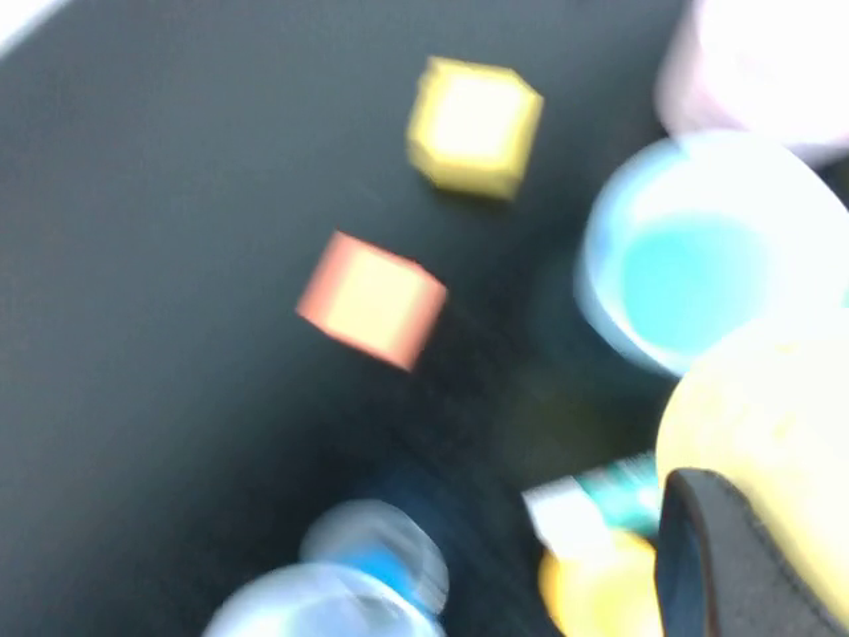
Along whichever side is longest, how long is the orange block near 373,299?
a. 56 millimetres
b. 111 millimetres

a.

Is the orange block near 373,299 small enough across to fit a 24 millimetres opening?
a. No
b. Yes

a.

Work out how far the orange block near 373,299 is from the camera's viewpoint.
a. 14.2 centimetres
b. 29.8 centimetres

b.

